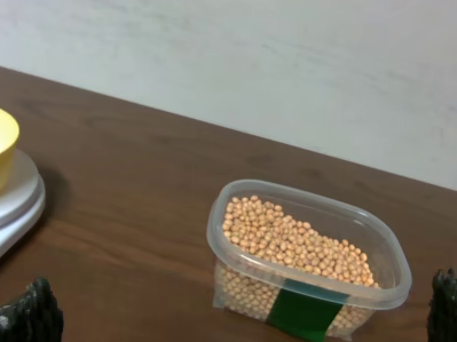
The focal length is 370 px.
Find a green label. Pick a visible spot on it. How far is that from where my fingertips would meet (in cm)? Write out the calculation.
Where the fingertips would meet: at (237, 322), depth ≈ 9.5 cm
Green label: at (304, 313), depth ≈ 27.8 cm
Forward = object depth - fingertip depth = 27.8 - 9.5 = 18.3 cm
Right of the fingertips ≈ 5.0 cm
Down from the fingertips ≈ 6.1 cm
Total distance = √(forward² + right² + down²) = √(18.3² + 5.0² + 6.1²) = 19.9 cm
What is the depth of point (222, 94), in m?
0.591
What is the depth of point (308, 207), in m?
0.345
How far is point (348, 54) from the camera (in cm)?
54.1
